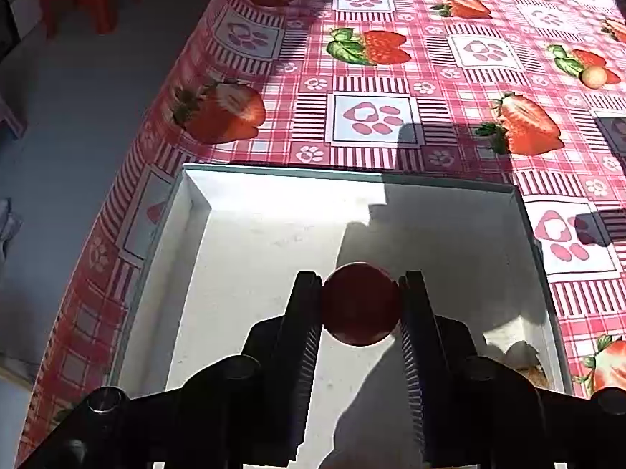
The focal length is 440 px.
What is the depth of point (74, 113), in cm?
120.0
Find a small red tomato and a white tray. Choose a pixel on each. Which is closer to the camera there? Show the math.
Small red tomato: pixel (362, 303), depth ≈ 11.0 cm
White tray: pixel (199, 205), depth ≈ 26.7 cm
Compare the depths: 11.0 < 26.7
Closer to the camera: small red tomato
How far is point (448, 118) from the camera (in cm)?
36.0
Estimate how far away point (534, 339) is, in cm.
20.9
